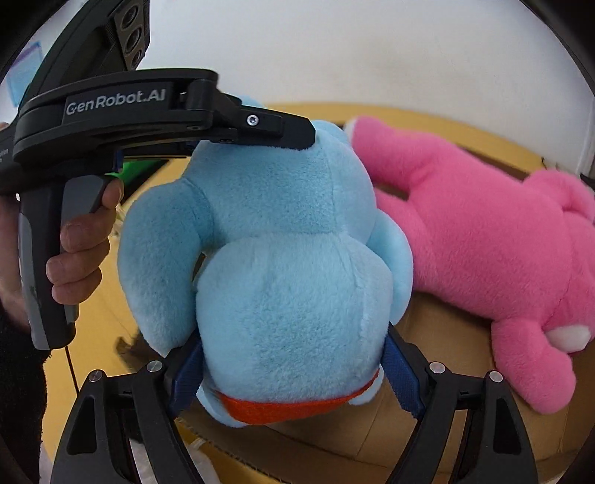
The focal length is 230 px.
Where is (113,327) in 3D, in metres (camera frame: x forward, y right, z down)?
(0.239, -0.260, 0.100)

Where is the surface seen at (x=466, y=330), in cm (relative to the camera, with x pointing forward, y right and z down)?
(16.2, 16.1, 6.9)

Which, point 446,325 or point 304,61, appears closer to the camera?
point 446,325

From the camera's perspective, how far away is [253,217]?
10.6cm

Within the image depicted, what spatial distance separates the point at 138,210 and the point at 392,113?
0.667 metres

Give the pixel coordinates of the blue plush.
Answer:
[275, 261]

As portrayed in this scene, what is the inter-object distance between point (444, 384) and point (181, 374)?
102 millimetres

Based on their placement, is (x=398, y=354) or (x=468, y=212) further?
(x=468, y=212)

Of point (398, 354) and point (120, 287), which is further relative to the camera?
point (120, 287)

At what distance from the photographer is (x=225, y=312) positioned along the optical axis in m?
0.090

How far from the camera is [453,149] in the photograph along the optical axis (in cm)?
16.1

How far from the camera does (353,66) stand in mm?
497

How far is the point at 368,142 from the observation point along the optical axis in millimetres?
201

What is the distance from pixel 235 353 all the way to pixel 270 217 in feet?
0.207

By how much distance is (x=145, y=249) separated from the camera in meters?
0.085

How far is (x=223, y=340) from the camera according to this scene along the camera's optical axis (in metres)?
0.089

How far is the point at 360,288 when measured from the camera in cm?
9.6

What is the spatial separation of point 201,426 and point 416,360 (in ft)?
0.626
